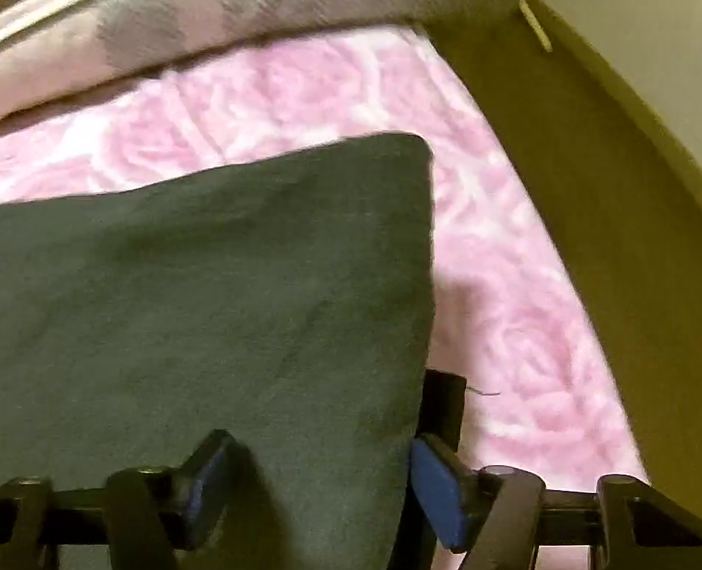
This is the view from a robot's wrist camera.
Q: Where along the depth axis is pixel (x=662, y=158), counting from the camera?
A: approximately 117.4 centimetres
Q: Which is nearer to the camera, would you say: pixel (x=148, y=407) or pixel (x=117, y=496)?
A: pixel (x=117, y=496)
Q: what is distance between pixel (x=584, y=369) and pixel (x=117, y=496)
A: approximately 21.2 centimetres
Q: At what distance from the camera does pixel (x=656, y=95) appear?
A: approximately 114.6 centimetres
Q: distance from camera to pixel (x=584, y=369)?
A: approximately 23.1 centimetres
Q: how far is it pixel (x=186, y=432) to pixel (x=148, y=407)
A: approximately 2.2 centimetres
